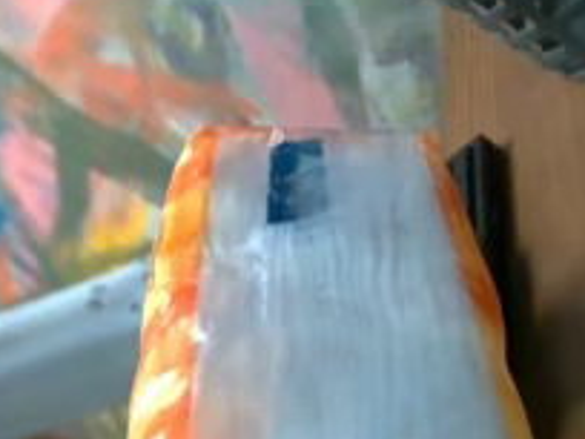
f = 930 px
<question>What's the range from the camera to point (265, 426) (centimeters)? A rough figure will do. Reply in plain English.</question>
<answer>I'd say 8 centimetres.</answer>
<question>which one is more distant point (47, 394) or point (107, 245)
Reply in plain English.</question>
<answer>Point (107, 245), it's more distant.</answer>
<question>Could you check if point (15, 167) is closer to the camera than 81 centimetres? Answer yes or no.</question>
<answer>no</answer>
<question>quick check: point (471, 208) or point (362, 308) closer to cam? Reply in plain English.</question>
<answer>point (362, 308)</answer>
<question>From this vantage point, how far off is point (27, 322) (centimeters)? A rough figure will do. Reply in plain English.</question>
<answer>I'd say 48 centimetres.</answer>
